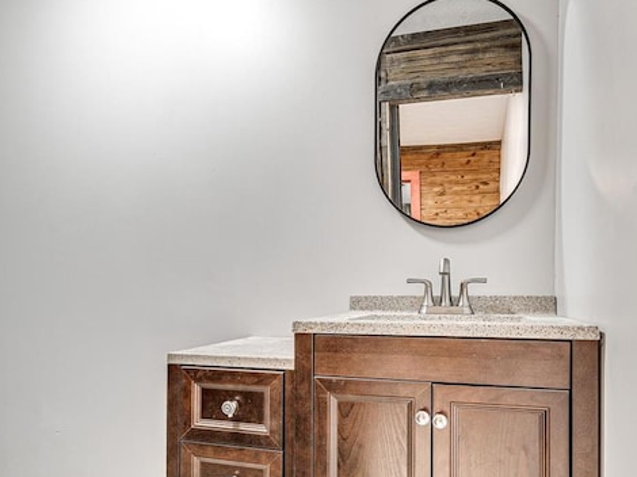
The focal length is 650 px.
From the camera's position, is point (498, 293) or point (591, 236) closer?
point (591, 236)

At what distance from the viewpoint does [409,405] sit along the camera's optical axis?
1.68 m

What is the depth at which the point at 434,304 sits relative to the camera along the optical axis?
7.29 feet

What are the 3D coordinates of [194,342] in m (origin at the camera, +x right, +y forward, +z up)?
(-0.49, 2.55, -0.41)

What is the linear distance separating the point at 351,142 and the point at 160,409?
130cm

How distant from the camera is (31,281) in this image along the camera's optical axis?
280 centimetres

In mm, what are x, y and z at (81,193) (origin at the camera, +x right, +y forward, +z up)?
(-997, 2726, 191)

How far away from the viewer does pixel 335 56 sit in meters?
2.44

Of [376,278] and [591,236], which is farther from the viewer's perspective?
[376,278]

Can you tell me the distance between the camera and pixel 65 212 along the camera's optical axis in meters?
2.75

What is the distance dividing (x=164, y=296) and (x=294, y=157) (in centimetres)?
76

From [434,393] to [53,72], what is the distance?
2.15 metres

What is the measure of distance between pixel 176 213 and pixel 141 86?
0.55 meters

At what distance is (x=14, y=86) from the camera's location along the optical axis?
9.42ft

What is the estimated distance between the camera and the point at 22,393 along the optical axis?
2.80 metres

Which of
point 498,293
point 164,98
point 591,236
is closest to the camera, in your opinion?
point 591,236

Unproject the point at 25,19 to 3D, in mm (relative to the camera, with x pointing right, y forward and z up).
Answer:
(-1290, 2873, 960)

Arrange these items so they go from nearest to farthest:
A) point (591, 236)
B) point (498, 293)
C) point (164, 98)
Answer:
point (591, 236)
point (498, 293)
point (164, 98)

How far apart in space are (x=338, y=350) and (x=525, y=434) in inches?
20.2

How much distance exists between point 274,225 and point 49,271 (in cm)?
105

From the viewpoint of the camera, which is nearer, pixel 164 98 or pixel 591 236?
pixel 591 236

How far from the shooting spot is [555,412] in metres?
1.59

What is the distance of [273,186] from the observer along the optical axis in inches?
97.9
